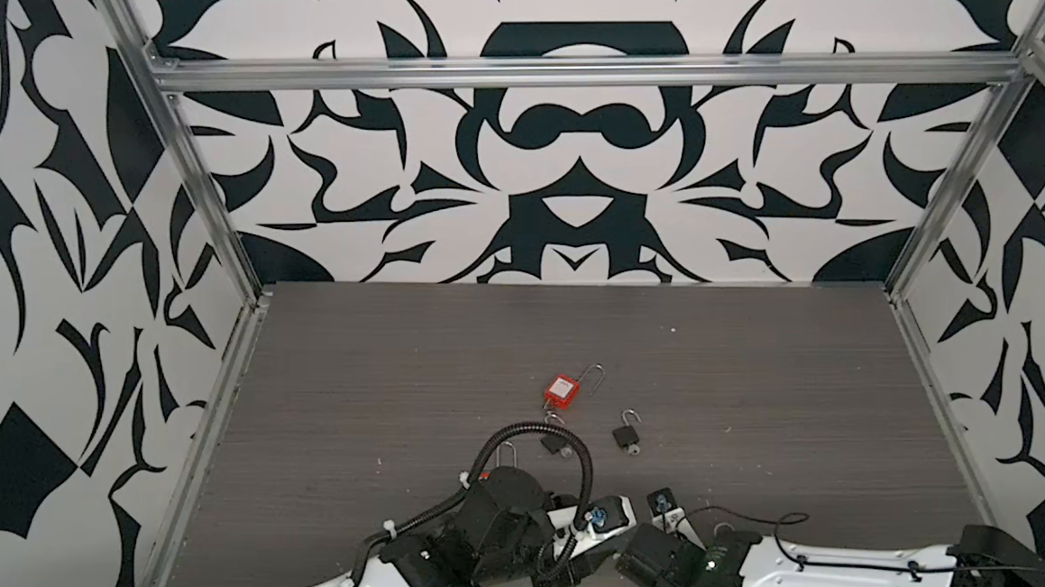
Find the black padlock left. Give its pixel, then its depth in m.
(556, 441), 1.033 m
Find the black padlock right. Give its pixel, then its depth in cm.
(627, 435), 104.4 cm
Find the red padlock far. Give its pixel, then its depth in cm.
(560, 391), 107.7 cm
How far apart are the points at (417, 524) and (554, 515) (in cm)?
15.0
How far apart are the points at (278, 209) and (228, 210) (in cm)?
8.4
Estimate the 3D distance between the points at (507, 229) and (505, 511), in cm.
68.7
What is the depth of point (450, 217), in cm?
117.1
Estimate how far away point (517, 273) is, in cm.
126.7
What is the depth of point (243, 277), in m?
1.24
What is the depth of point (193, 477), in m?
1.06
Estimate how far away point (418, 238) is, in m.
1.22
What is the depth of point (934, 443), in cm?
106.2
